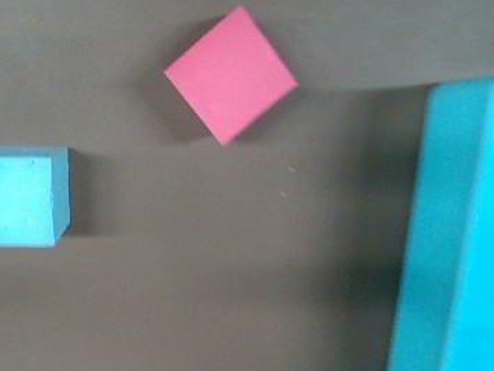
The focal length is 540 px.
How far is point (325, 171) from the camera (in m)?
0.414
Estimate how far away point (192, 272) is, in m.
0.440
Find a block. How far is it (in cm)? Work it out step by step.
Location: (230, 76)
Edge pixels: (192, 108), (269, 44)
Span in the image = √((269 − 192)² + (108 − 44)²) = 100 px
Physical span ≈ 6.0 cm
Depth = focal length × physical span / span in the image = 540 × 6.0 / 100 = 32.4 cm
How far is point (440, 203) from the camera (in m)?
0.373
